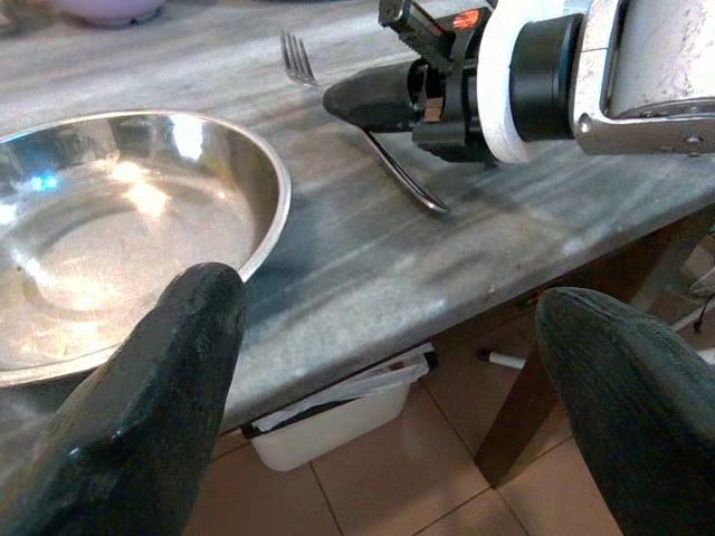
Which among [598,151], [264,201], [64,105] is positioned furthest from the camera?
[64,105]

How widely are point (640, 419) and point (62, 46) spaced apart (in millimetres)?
424

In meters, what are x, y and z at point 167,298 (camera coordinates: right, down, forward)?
(-0.034, 0.005, 0.079)

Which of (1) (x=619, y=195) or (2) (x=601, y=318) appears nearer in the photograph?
(2) (x=601, y=318)

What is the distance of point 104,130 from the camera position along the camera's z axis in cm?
21.5

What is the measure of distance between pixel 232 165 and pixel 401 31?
0.097 meters

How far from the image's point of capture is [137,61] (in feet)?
1.060

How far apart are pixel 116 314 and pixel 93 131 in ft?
0.319

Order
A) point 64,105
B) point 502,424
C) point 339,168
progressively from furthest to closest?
point 502,424
point 64,105
point 339,168

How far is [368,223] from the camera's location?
20.2 centimetres

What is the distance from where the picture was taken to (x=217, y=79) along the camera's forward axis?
305mm

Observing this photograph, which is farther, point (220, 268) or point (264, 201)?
point (264, 201)

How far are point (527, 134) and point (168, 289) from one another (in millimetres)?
153

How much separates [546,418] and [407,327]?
18.63 inches

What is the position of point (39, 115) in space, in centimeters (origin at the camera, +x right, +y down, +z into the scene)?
(-19.6, -9.2, 27.2)

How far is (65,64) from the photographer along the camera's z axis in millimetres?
319

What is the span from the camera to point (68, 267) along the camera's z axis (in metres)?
0.190

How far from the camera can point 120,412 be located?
56 millimetres

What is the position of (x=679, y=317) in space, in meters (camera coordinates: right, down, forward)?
(0.726, 0.114, 1.039)

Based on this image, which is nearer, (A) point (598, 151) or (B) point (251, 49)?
(A) point (598, 151)

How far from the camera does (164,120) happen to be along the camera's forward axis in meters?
0.219

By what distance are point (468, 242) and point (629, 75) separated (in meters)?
0.082

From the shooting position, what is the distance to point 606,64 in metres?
0.149
